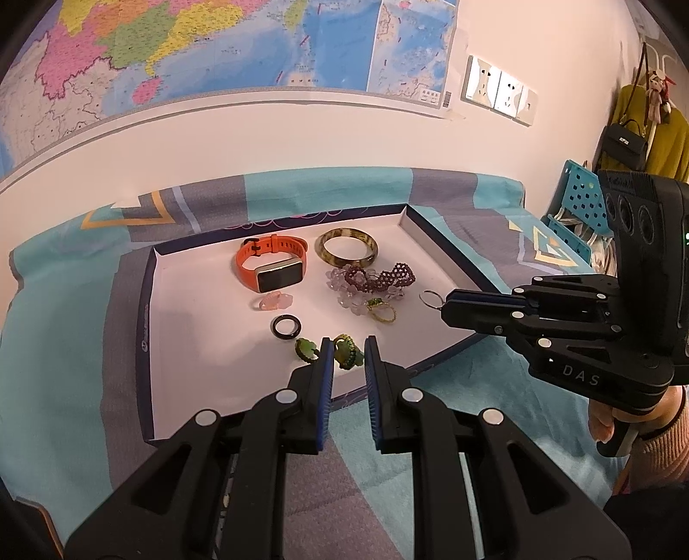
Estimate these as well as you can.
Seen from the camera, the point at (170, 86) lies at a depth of 18.6 cm.
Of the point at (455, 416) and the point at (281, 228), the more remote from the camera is the point at (281, 228).
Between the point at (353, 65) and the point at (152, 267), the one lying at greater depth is the point at (353, 65).
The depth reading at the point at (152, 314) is 17.0 cm.
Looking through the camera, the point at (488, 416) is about 6.4 cm away.
